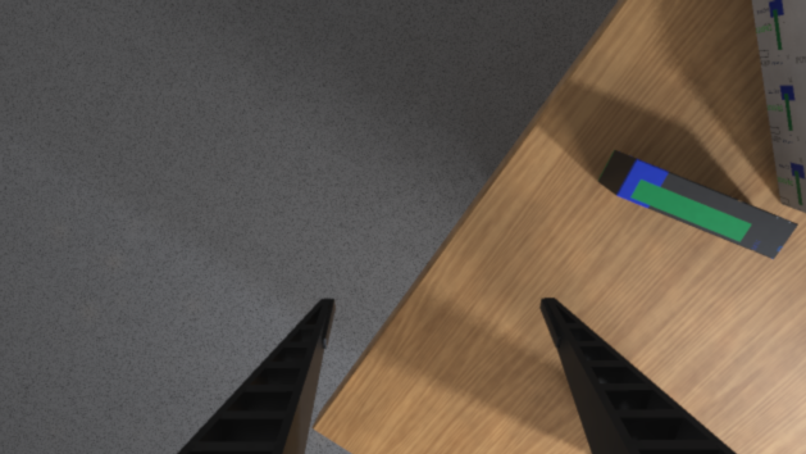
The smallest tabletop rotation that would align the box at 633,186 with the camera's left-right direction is 21°.
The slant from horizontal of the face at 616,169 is 90°.
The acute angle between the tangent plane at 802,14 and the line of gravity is 0°.
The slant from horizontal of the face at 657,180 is 0°.
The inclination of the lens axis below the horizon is 71°.
